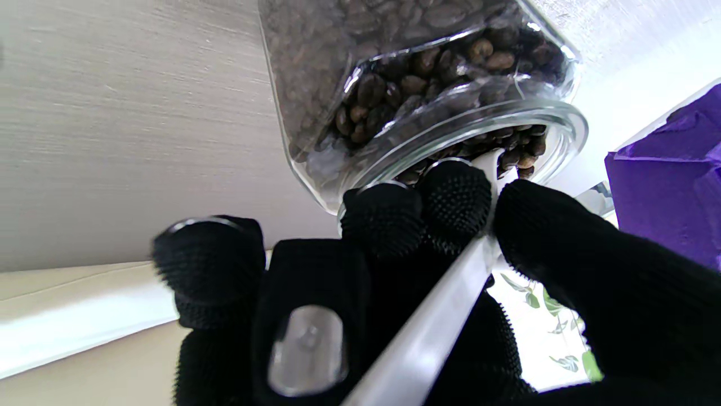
What distance is the spot at (441, 55) from the camera at, in mm?

86 mm

Quick one: depth of the white spoon at (439, 316), in mm?

61 mm

Distance of the spot at (22, 49) from the lens, in mm?

149 mm

Seen from the camera, which is farther off, the spot at (43, 135) or the spot at (608, 126)?

the spot at (608, 126)

What's the distance to the spot at (363, 285) from the camera position, in mm?

60 mm

The white spoon at (439, 316) and the spot at (22, 49): distance, in mm?

227 mm

